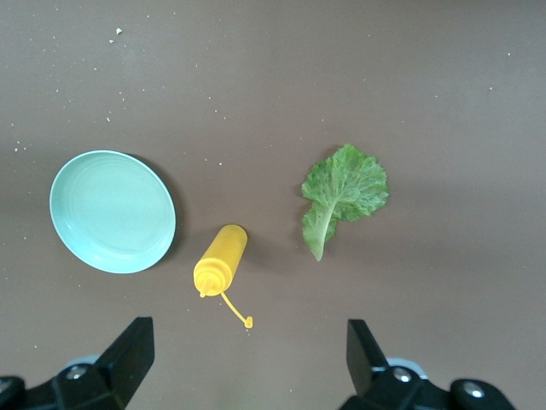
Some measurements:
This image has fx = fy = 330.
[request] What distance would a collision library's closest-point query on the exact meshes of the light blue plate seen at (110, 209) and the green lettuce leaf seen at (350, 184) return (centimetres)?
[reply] 19.5 cm.
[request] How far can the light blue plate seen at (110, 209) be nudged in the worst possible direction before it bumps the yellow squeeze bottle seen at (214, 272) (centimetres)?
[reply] 7.2 cm.
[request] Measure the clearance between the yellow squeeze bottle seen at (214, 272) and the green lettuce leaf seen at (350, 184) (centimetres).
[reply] 8.4 cm.
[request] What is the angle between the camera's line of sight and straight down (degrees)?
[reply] 16 deg.
